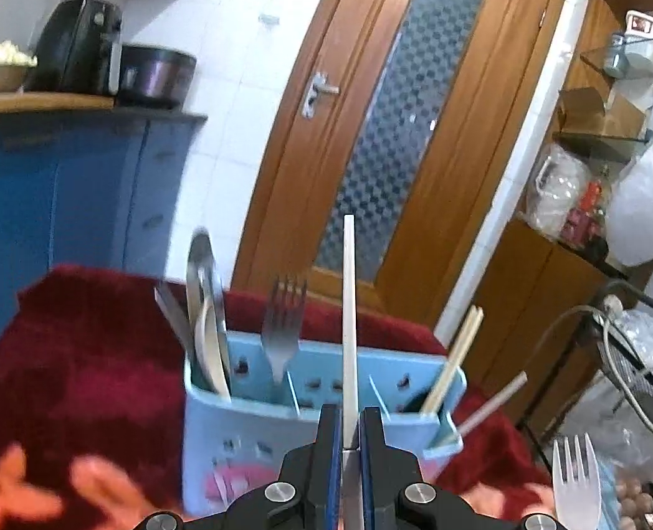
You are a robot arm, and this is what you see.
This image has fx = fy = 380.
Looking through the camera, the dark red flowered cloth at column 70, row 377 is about 27.1cm away.
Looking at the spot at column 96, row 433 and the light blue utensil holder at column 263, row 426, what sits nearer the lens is the light blue utensil holder at column 263, row 426.
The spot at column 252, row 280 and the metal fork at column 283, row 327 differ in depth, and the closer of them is the metal fork at column 283, row 327.
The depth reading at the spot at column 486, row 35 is 118.8cm.
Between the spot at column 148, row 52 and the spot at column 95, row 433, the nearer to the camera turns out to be the spot at column 95, row 433.
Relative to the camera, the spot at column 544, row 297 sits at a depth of 94.0cm.
